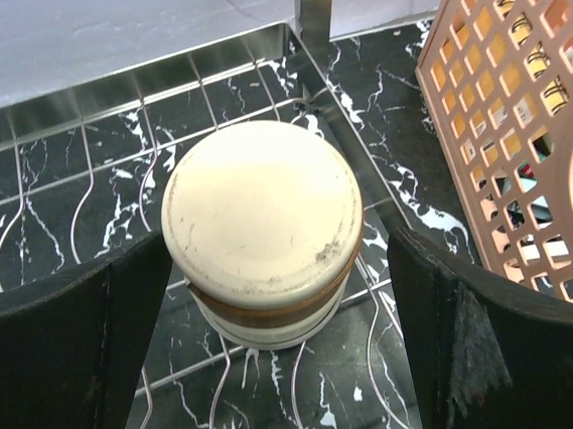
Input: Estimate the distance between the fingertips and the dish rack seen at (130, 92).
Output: 154 millimetres
